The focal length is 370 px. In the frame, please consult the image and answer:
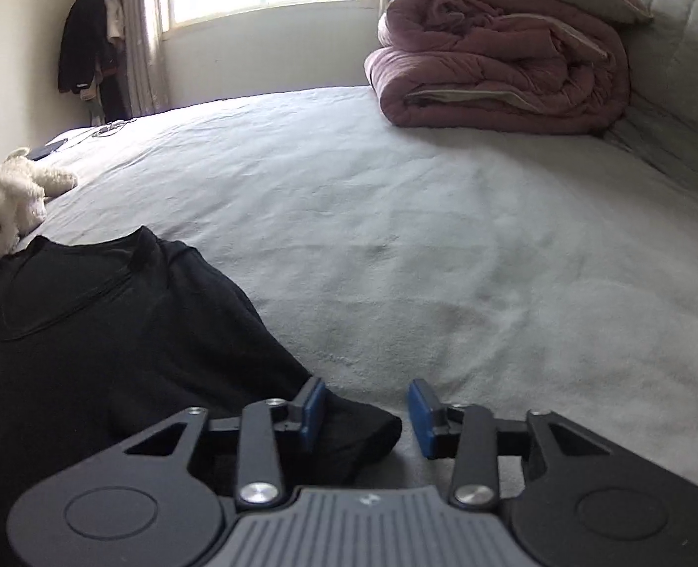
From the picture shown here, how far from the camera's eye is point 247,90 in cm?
204.5

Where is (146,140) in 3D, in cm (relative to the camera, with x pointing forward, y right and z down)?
(71.7, -47.1, -33.4)

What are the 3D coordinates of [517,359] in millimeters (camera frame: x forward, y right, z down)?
(170, 85, 38)

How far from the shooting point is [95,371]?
0.561 feet

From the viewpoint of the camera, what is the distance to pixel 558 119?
0.560m

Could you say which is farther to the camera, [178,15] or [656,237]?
[178,15]

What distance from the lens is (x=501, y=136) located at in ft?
1.736

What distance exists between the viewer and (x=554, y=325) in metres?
0.186

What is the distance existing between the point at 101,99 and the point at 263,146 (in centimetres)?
229.7

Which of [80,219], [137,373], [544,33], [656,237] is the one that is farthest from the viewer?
[544,33]

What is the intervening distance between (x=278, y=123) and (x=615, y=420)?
70.1cm

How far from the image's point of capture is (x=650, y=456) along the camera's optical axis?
0.111 m

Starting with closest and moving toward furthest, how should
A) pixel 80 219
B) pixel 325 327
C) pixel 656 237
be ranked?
pixel 325 327, pixel 656 237, pixel 80 219

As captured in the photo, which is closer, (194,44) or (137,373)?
(137,373)

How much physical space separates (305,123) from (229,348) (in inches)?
23.07

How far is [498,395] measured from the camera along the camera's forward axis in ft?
0.504

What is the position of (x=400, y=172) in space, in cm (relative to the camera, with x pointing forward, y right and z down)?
(38.3, 5.4, -12.0)

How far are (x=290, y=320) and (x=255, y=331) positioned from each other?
43 mm

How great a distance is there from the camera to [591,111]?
54.4cm

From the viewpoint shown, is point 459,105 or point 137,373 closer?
point 137,373

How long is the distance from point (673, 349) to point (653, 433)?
0.071 metres

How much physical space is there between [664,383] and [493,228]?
6.95 inches

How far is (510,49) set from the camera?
1.678 feet
